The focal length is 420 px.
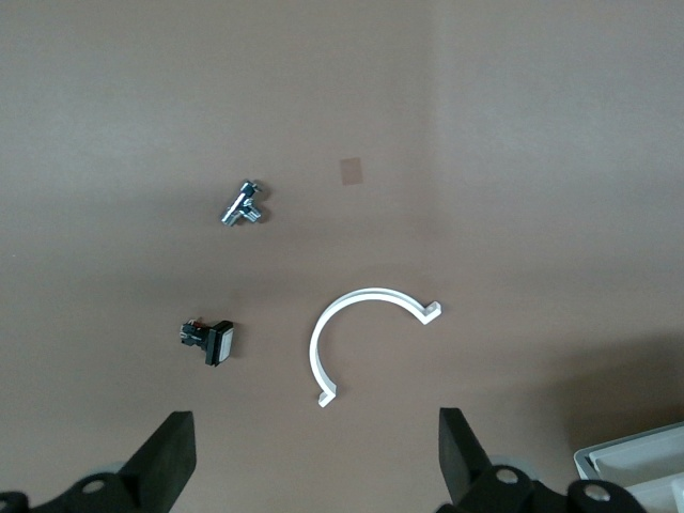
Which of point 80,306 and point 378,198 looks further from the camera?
point 80,306

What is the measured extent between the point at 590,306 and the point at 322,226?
0.34 m

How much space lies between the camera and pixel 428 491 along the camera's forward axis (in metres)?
0.58

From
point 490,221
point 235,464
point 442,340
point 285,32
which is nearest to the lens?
point 285,32

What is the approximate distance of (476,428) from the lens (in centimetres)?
55.2

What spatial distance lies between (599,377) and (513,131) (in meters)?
0.33

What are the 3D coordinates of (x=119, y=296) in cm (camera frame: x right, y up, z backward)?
(-29.1, -4.6, -53.1)

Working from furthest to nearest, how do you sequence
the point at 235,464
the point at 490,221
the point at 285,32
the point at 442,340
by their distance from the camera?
the point at 235,464, the point at 442,340, the point at 490,221, the point at 285,32

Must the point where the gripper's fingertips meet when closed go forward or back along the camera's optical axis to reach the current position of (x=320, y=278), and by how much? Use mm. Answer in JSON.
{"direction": "forward", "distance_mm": 347}

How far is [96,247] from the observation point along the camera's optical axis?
20.31 inches

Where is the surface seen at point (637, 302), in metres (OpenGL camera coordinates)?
(0.356, -0.051, -0.499)

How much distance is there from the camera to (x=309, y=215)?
1.620 ft

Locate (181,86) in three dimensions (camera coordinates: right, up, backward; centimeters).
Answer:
(-18.6, 19.8, -46.5)

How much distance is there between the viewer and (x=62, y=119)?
480 millimetres

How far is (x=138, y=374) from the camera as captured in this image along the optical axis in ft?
1.82

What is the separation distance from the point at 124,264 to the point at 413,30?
439 mm

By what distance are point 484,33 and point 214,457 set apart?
0.64 metres

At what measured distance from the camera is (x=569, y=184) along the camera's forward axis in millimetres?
470

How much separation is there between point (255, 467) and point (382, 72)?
54.3 centimetres

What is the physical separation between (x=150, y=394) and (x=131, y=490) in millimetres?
513

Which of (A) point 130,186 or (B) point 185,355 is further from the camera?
(B) point 185,355

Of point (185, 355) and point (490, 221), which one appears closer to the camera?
point (490, 221)

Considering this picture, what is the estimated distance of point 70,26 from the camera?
1.495ft

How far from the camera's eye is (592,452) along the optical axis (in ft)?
1.76

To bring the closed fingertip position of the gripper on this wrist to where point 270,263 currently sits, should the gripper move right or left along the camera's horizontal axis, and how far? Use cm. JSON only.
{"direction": "left", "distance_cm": 8.1}

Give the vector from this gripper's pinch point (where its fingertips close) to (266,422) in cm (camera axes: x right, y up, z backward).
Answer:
(-9.7, -15.9, -40.0)

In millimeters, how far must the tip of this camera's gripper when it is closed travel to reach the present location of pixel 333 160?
360
